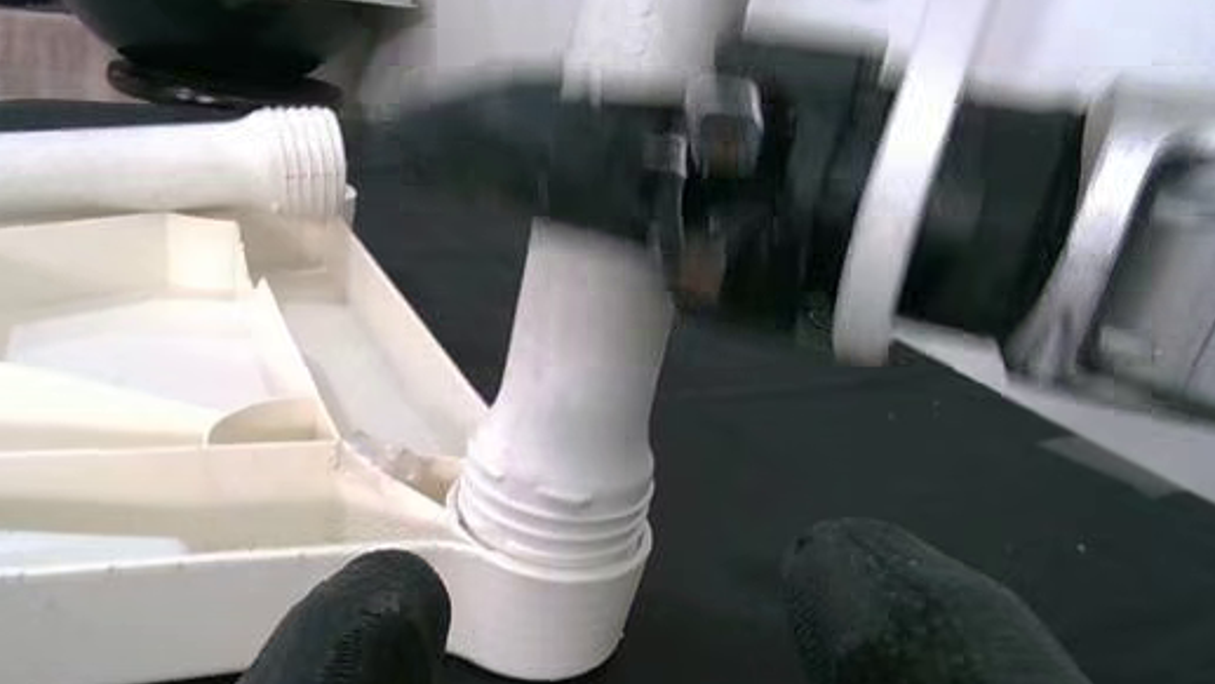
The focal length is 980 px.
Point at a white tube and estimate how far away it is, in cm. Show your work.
Position in the image: (271, 161)
Endpoints: (70, 131), (72, 215)
Span in the image = √((72 - 70)² + (215 - 131)²) = 84 px
Physical span ≈ 3.5 cm
Depth = focal length × physical span / span in the image = 980 × 3.5 / 84 = 40.8 cm
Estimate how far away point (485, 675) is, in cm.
26.0
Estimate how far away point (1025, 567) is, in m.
0.38
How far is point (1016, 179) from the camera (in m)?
0.17
